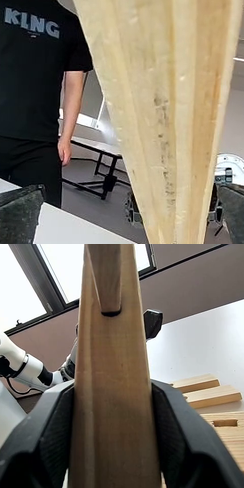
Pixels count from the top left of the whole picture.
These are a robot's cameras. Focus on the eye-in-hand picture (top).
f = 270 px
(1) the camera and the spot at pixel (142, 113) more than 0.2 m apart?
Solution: no
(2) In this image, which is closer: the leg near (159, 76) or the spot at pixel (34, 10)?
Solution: leg near (159, 76)
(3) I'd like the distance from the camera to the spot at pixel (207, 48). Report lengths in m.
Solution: 0.083
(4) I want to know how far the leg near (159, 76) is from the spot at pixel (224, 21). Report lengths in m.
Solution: 0.022
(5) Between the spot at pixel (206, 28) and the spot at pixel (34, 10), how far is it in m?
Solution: 1.161
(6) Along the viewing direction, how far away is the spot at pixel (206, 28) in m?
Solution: 0.080
